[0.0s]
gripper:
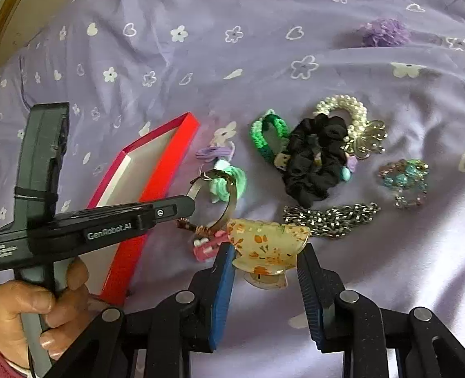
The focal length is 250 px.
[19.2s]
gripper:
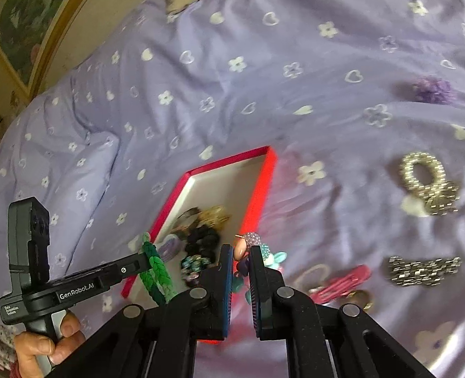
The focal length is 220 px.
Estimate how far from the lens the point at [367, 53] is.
Its depth is about 0.335 metres.

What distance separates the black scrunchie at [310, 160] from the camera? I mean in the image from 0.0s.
Maybe 0.196 metres.

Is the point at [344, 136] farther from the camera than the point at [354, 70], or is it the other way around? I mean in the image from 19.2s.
The point at [354, 70] is more distant.

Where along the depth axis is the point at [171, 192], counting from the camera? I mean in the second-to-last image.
It's 0.311 metres away.

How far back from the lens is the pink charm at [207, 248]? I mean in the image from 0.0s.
Approximately 0.209 metres.

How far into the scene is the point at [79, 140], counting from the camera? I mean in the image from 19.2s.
Maybe 0.828 metres.

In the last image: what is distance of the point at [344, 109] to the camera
That's 0.312 metres.

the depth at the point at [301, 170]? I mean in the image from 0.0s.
Estimated at 0.191 metres.

